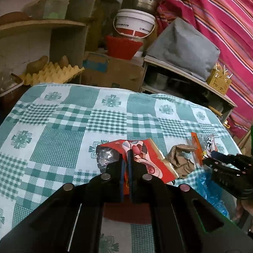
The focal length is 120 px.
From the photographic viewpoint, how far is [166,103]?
359 millimetres

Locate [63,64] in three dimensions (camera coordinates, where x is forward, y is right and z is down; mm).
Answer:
(532, -346, -341)

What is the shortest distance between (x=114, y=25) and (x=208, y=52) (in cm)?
70.5

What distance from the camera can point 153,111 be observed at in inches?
12.57

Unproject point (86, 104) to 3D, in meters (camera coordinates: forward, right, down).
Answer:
(0.273, -0.095, -0.053)

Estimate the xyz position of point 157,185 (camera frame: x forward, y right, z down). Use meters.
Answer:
(0.070, 0.020, 0.038)

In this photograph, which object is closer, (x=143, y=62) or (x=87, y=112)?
(x=87, y=112)

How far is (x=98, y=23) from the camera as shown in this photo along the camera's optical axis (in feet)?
1.882

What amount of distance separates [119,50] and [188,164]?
660 mm

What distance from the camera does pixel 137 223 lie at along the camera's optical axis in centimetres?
11.5

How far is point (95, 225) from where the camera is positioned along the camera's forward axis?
0.040 meters

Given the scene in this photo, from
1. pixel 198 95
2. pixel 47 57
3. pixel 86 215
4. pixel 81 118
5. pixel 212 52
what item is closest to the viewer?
pixel 86 215

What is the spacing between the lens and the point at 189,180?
0.182 metres

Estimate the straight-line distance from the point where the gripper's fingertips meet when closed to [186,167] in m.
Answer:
0.128

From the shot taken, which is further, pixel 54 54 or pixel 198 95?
pixel 198 95

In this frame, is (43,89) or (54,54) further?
(54,54)

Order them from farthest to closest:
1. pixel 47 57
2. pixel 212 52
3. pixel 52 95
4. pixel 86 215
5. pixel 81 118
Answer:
pixel 212 52 > pixel 47 57 > pixel 52 95 > pixel 81 118 > pixel 86 215

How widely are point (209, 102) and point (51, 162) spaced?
1080mm

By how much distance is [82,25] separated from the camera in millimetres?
411

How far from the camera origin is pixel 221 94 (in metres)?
0.631

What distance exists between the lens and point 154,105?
33.9 cm

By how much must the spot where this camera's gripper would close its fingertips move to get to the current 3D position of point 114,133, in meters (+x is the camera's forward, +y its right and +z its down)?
(0.097, -0.022, -0.018)

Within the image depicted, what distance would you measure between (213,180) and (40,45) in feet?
2.989

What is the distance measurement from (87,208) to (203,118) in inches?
17.76

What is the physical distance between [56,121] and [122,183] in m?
0.198

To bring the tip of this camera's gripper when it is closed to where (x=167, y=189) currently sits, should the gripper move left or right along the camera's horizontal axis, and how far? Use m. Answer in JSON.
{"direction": "right", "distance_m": 0.027}

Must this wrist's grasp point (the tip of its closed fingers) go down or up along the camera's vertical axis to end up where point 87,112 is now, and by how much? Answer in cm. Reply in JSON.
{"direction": "up", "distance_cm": 6.1}
